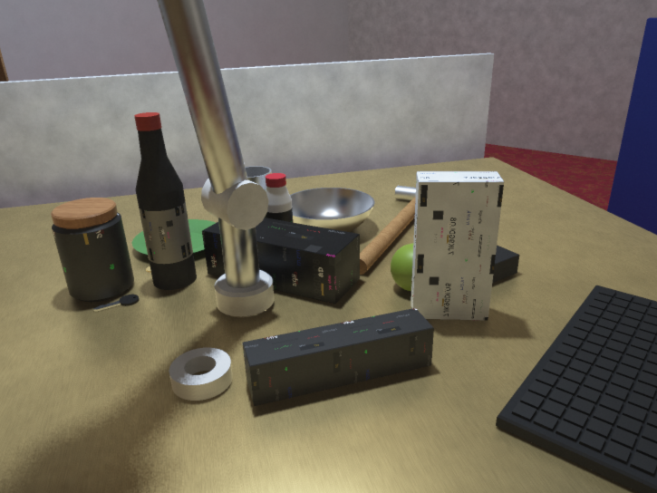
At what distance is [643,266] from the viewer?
29.47 inches

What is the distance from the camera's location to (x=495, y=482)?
42.2cm

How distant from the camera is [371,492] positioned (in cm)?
41.7

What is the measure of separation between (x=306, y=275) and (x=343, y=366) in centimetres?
18.2

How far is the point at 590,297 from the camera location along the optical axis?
2.131 feet

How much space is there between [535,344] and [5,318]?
2.107ft

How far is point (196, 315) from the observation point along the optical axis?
2.174ft

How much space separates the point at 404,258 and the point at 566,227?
0.364 m

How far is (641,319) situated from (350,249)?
34.6cm

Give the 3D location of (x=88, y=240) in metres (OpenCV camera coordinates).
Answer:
(-0.299, -0.007, 0.661)

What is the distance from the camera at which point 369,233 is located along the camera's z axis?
0.883 meters

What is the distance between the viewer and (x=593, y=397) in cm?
48.4

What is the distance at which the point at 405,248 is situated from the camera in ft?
2.253

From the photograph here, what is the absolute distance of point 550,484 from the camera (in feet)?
1.376

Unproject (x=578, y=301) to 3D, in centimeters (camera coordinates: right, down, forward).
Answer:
(31.4, 6.9, 66.9)

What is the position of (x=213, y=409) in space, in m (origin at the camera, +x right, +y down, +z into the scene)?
(-0.111, 0.156, 0.508)

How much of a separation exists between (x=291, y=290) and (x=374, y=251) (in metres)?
0.142

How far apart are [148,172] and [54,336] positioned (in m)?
0.226
